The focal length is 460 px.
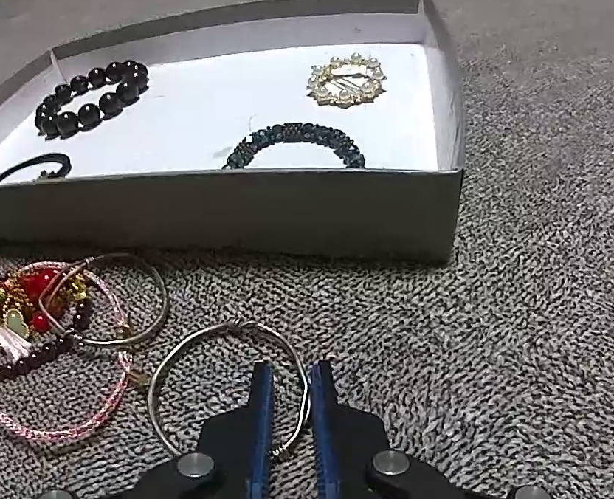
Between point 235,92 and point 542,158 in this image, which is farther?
point 235,92

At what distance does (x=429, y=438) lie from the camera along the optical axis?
0.104 m

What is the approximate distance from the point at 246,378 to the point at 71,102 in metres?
0.269

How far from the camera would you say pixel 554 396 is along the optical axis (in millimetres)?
106

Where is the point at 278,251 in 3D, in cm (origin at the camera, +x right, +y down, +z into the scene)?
(-0.9, 0.1, 15.2)

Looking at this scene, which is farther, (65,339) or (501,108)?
(501,108)

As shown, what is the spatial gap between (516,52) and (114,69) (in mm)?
279

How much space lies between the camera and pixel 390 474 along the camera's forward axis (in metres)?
0.075

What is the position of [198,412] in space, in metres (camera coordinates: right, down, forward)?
(-0.030, 0.045, 0.118)

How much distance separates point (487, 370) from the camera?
0.114 m

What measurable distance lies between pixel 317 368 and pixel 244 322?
34mm

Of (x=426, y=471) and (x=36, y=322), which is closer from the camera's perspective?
(x=426, y=471)

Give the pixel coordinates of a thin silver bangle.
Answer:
(242, 328)

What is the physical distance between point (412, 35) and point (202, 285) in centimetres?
21.1

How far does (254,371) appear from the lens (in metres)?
0.114

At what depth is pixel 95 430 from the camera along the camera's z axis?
0.114m

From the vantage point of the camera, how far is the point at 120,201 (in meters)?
0.145

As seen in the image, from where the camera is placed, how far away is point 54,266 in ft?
0.515
